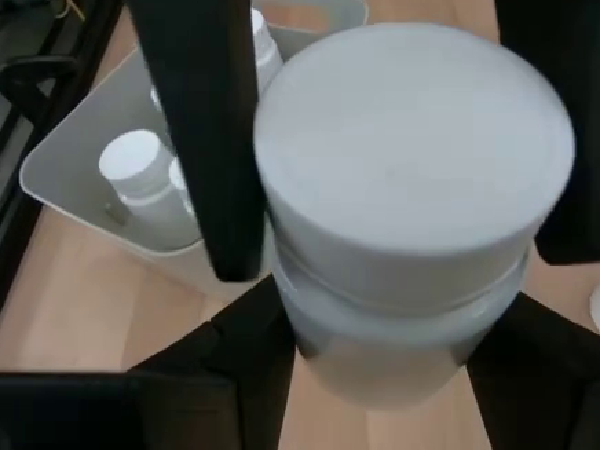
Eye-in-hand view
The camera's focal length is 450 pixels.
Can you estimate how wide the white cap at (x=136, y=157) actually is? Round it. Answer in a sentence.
The width across the white cap at (x=136, y=157) works out to 3 centimeters.
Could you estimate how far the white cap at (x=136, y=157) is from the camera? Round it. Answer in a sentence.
Judging by eye, the white cap at (x=136, y=157) is 24 centimeters from the camera.
